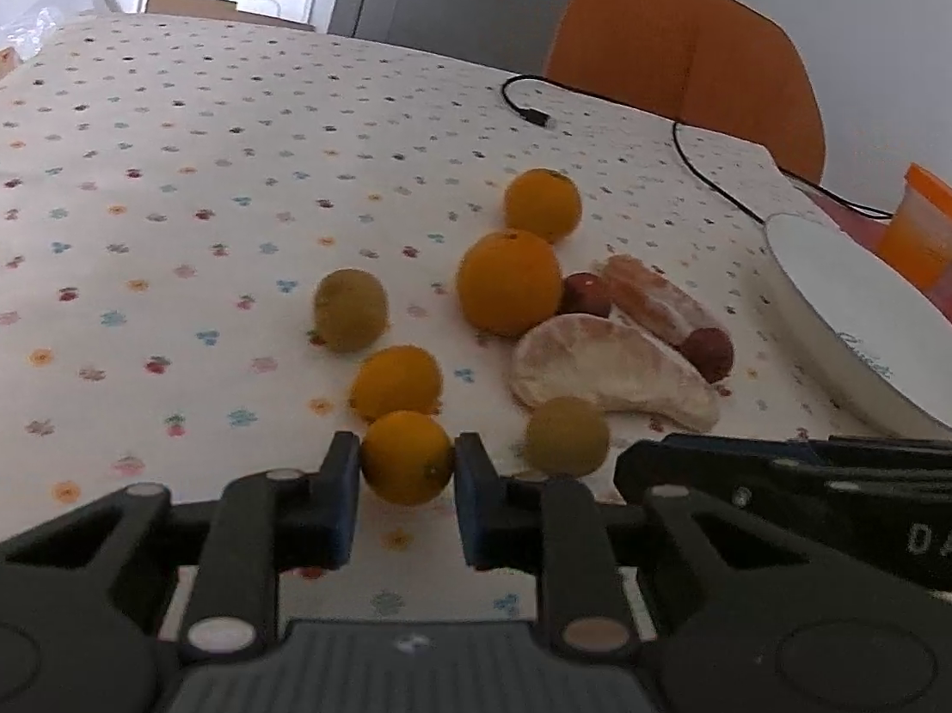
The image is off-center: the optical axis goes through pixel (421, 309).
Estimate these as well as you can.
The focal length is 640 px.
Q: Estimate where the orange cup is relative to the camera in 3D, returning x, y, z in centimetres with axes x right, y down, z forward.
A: (49.1, -6.8, 45.5)
